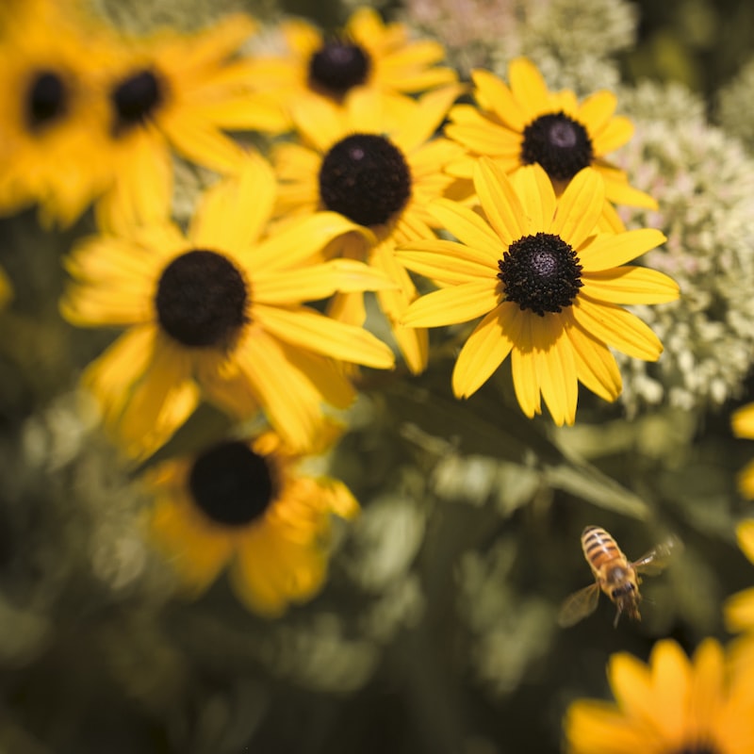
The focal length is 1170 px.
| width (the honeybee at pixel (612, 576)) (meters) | 0.024 |
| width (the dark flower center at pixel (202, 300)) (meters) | 0.017 |
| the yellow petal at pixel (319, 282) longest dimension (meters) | 0.025 |
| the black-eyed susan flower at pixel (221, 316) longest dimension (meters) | 0.060 |
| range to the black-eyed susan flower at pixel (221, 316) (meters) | 0.217 |
